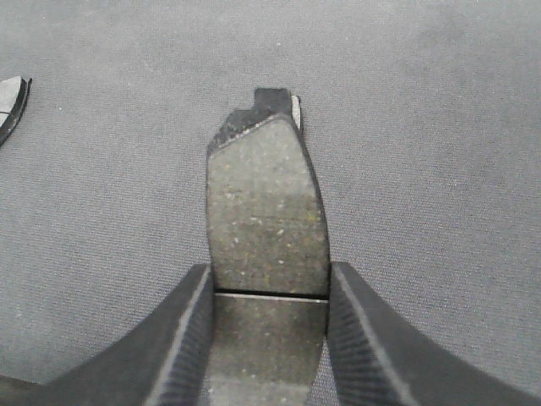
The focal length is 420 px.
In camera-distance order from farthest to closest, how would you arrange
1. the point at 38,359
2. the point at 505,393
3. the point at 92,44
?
the point at 92,44 → the point at 38,359 → the point at 505,393

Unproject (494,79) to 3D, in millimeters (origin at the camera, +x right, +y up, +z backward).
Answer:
(207, 102, -392)

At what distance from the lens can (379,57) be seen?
0.42 meters

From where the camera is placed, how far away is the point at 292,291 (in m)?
0.12

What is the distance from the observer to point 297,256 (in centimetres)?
11.5

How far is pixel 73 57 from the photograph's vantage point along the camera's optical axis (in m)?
0.47

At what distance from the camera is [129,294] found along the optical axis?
34.0cm

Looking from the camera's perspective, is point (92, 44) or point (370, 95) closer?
point (370, 95)

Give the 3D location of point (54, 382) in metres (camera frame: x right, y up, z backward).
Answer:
(-0.034, -0.030, -0.067)

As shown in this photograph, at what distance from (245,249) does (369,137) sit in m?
0.29

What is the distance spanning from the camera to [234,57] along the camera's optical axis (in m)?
0.44

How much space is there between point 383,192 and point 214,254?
0.860 ft

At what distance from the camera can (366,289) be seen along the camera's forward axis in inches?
4.01

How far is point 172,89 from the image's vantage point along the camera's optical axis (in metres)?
0.43

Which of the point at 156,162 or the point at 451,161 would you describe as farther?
the point at 156,162

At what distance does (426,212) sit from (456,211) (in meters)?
0.02

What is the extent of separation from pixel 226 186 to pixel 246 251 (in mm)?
19

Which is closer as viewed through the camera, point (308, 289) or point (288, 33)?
point (308, 289)

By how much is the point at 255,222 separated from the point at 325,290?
2.7 centimetres

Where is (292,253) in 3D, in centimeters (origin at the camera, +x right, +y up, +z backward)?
(0.6, -1.7, -11.5)

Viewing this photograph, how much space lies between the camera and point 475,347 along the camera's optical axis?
0.29 meters

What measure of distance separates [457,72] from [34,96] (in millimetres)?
431

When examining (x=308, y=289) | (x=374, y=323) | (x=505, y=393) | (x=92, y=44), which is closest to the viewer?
(x=505, y=393)
